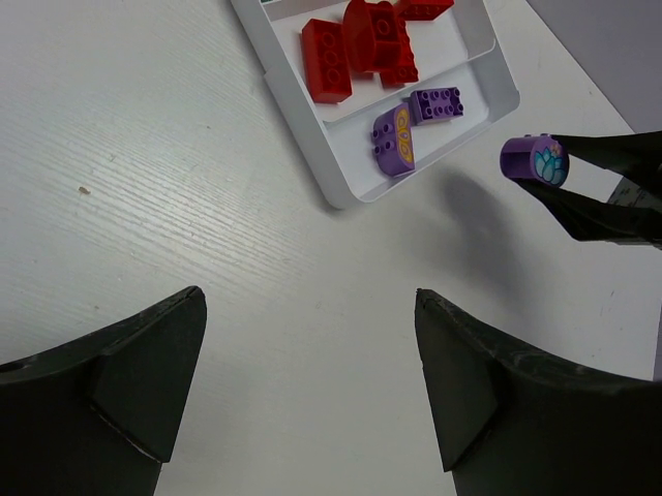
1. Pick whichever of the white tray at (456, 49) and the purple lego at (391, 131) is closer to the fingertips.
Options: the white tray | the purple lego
the purple lego
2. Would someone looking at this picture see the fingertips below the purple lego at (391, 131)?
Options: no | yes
yes
